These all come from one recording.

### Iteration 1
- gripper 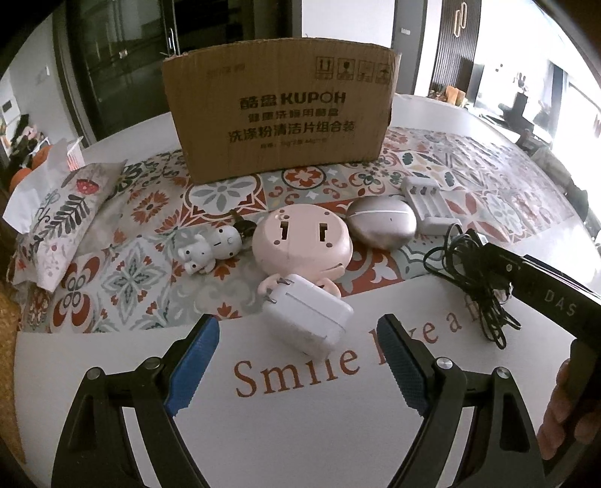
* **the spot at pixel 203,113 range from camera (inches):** 6.6
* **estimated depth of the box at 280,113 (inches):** 7.4
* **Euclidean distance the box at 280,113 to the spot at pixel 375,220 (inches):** 5.2

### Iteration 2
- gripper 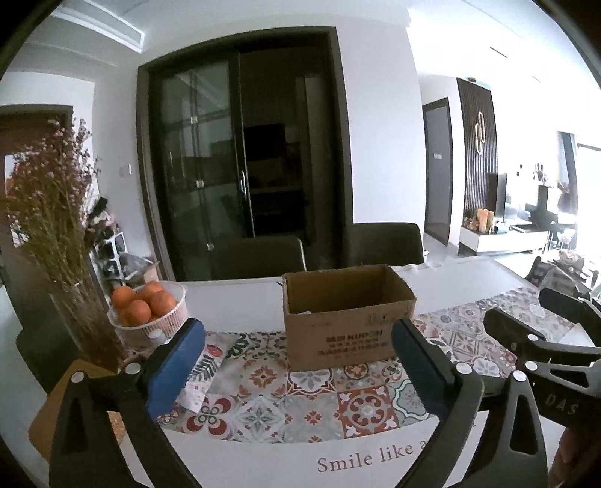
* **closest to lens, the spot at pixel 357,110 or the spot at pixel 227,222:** spot at pixel 357,110
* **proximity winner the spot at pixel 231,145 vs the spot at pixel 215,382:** spot at pixel 215,382
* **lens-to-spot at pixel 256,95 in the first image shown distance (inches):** 6.6
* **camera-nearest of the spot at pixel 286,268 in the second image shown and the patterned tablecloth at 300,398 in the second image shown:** patterned tablecloth at 300,398 in the second image shown
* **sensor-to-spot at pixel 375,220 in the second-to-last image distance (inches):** 6.7
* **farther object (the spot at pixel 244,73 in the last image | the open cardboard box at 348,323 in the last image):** spot at pixel 244,73 in the last image
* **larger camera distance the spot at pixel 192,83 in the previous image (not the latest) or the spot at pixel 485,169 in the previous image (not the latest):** spot at pixel 485,169 in the previous image (not the latest)
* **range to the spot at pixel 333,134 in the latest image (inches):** 60.1
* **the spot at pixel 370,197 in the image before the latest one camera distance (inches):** 7.3
